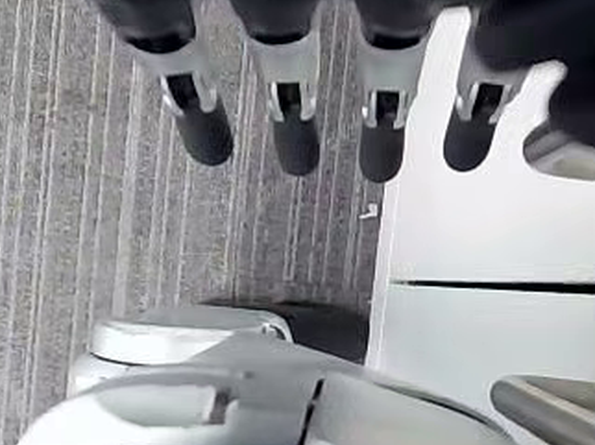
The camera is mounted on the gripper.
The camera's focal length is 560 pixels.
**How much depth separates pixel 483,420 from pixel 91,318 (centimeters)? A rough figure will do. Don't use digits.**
fifty-seven centimetres

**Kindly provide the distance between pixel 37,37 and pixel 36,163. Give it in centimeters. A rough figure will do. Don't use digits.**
fourteen centimetres

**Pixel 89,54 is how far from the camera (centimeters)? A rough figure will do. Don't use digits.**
sixty-eight centimetres

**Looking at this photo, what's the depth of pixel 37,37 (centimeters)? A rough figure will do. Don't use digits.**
sixty-eight centimetres

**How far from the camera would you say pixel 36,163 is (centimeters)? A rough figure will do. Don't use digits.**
sixty-eight centimetres

